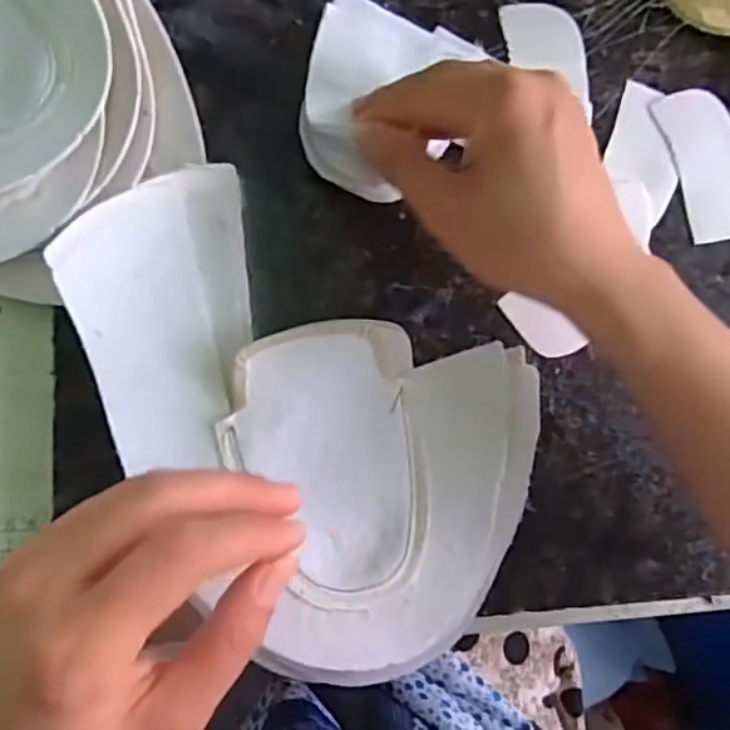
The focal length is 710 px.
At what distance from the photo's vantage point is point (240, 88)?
0.362 meters

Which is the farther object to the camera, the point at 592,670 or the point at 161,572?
the point at 592,670

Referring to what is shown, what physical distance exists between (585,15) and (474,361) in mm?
213

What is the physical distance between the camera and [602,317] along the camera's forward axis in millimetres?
272

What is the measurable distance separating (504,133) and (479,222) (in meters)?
0.035

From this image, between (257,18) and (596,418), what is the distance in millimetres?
271

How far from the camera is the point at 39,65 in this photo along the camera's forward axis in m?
0.314

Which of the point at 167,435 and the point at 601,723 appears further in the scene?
the point at 601,723

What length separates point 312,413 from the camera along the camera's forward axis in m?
0.313

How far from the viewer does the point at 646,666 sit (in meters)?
0.845

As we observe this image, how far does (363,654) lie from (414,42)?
28.5 centimetres

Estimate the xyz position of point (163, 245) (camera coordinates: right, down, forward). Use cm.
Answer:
(-9.3, -5.5, 32.7)

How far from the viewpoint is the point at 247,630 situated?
0.226m

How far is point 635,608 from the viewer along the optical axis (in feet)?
1.226

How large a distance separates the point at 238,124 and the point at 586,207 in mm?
183

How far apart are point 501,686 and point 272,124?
0.375m

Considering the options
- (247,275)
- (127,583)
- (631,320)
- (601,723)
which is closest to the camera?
(127,583)

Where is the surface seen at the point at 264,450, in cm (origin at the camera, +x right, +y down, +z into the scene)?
(-4.4, 3.8, 31.0)

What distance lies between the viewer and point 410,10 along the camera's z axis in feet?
1.244

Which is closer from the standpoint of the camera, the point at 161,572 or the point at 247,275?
the point at 161,572

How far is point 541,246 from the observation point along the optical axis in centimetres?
27.1

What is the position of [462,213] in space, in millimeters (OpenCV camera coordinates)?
(40, -62, 288)

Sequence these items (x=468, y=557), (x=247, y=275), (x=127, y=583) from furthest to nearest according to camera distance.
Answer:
(x=247, y=275), (x=468, y=557), (x=127, y=583)
